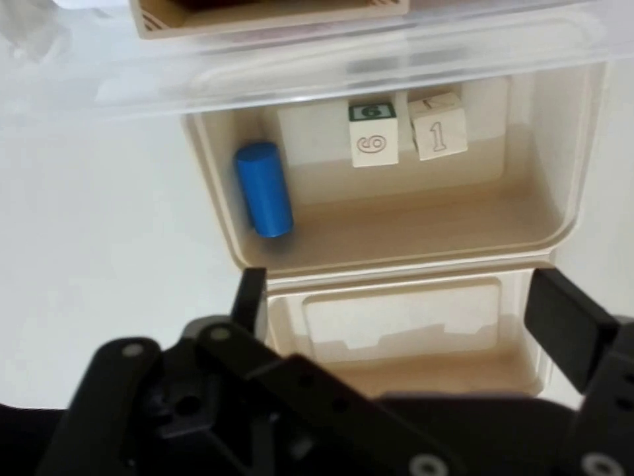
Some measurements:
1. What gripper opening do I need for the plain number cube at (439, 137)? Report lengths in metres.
0.035
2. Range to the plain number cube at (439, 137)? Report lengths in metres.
0.335
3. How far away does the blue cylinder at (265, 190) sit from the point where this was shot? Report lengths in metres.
0.339
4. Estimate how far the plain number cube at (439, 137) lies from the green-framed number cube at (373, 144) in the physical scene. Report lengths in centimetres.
4.6
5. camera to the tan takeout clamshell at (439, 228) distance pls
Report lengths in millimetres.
363
